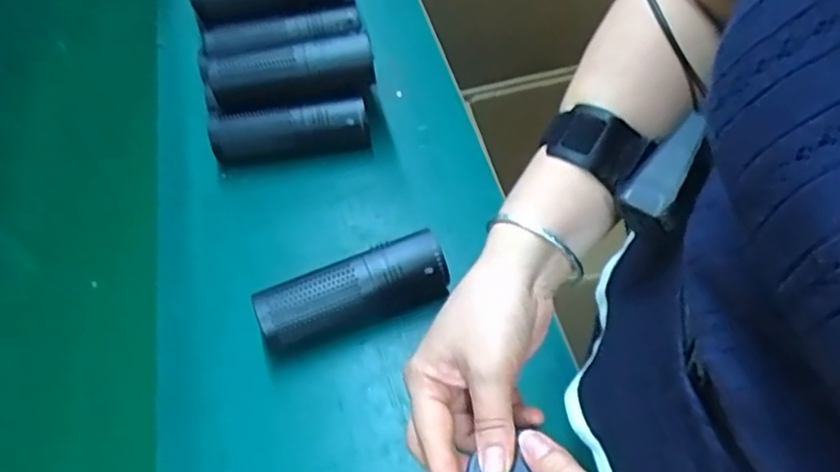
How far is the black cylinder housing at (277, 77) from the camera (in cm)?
63.5
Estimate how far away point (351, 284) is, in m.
0.518
